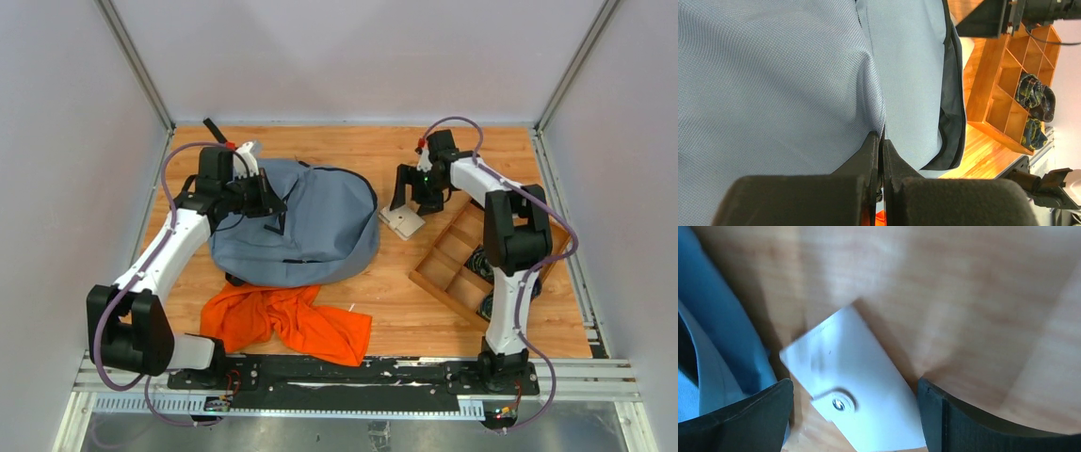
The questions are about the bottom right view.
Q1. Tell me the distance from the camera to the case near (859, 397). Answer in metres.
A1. Approx. 0.159 m.

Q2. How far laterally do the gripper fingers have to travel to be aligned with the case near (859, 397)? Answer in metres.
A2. Right 0.003 m.

